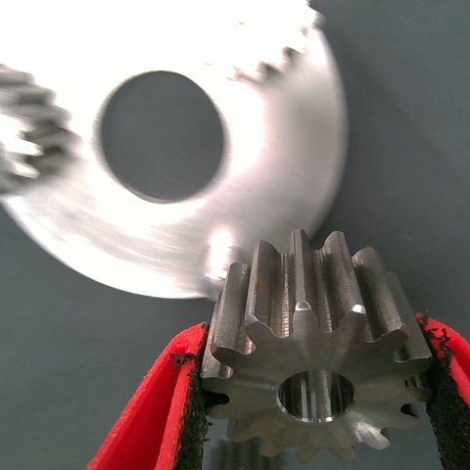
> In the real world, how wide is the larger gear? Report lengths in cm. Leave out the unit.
4.4
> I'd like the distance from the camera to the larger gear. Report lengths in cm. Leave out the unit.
7.4
